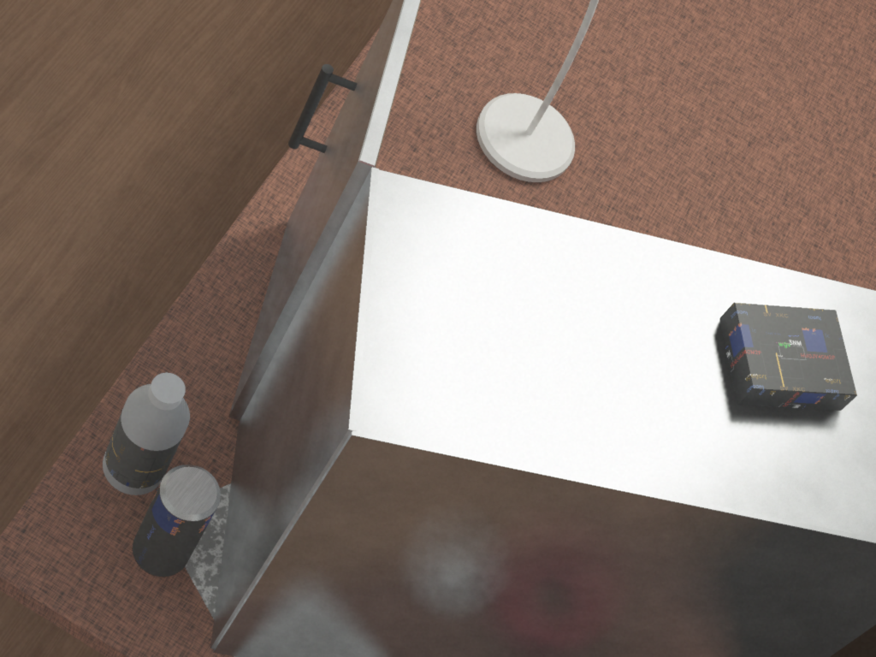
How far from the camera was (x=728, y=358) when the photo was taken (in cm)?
145.7

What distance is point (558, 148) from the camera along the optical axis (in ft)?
6.829

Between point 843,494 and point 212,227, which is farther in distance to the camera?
point 212,227

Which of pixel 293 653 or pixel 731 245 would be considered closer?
pixel 293 653

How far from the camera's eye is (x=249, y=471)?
167.9cm

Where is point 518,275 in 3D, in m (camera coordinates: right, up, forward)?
(0.062, 0.040, 1.433)

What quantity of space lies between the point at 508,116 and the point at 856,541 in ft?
2.660

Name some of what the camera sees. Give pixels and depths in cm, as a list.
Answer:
- box (787,357): 144.4 cm
- can (175,520): 159.0 cm

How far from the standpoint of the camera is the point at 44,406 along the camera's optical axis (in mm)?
2625

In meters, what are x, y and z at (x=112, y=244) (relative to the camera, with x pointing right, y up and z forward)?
(-0.488, 0.126, 2.794)

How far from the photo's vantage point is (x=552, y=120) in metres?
2.099

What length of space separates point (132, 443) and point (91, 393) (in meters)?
1.036

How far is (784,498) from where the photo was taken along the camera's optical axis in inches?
55.51

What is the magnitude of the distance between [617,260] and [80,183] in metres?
1.529

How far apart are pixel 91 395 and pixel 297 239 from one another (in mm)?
1003

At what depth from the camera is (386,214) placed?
1.421 meters

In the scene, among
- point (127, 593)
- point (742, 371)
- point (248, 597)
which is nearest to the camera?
point (742, 371)

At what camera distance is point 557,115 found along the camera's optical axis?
2105 mm
